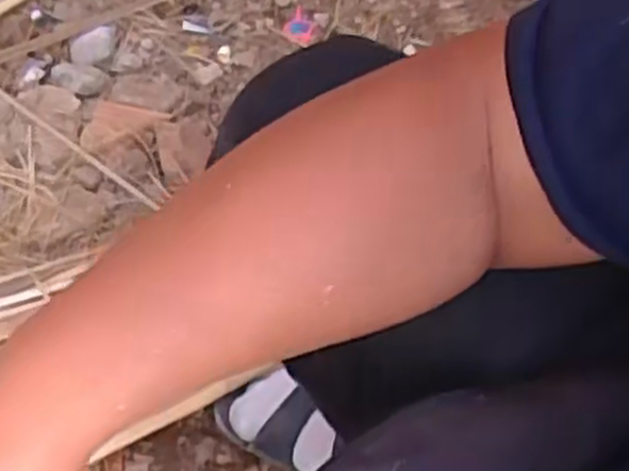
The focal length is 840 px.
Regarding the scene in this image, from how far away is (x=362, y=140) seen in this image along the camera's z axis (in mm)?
342

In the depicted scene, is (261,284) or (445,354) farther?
(445,354)

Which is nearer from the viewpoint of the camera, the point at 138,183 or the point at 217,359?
the point at 217,359

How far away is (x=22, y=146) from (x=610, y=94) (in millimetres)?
697

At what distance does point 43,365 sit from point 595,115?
0.219 metres

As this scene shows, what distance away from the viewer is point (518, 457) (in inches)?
14.43

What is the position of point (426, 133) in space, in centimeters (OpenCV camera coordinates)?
(4.4, -4.1, 34.0)

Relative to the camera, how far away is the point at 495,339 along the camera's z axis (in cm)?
41.7

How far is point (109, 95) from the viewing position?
2.932 ft

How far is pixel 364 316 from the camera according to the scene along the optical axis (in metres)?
0.359

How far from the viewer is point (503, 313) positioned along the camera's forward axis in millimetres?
417

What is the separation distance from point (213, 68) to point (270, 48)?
0.227ft

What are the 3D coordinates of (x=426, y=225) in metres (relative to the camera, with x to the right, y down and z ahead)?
(0.044, -0.005, 0.350)

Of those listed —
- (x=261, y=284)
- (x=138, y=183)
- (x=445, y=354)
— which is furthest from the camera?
(x=138, y=183)

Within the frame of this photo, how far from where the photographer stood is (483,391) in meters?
0.385

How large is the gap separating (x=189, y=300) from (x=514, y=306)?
0.168 m

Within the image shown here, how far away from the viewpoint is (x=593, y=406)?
1.252ft

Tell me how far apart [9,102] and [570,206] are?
2.313 ft

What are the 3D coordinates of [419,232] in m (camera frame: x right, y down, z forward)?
(0.041, -0.002, 0.350)

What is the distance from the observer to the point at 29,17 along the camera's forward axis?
90.5 cm

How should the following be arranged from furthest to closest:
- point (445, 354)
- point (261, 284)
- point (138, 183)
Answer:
1. point (138, 183)
2. point (445, 354)
3. point (261, 284)

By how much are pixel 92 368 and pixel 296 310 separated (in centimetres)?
8.2
